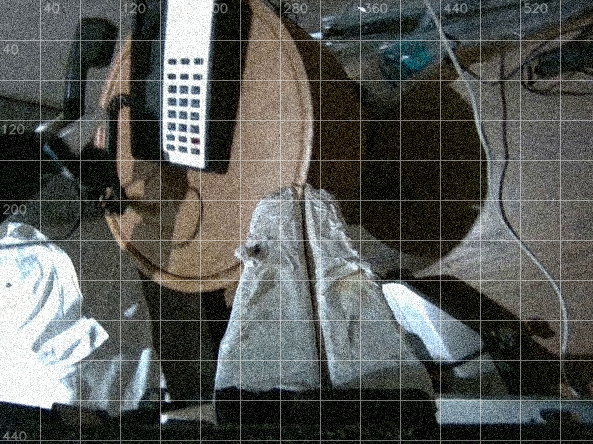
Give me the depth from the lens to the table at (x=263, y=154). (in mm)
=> 473 mm
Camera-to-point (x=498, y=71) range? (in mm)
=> 852 mm
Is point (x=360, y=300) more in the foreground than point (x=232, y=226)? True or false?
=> true
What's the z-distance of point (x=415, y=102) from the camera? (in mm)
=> 943 mm
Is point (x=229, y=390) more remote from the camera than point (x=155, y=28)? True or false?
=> false
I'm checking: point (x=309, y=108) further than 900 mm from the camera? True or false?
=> false
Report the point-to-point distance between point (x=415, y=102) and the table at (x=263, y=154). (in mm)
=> 599 mm
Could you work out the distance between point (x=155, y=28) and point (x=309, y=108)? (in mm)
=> 229 mm
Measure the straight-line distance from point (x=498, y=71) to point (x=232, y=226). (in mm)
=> 685 mm
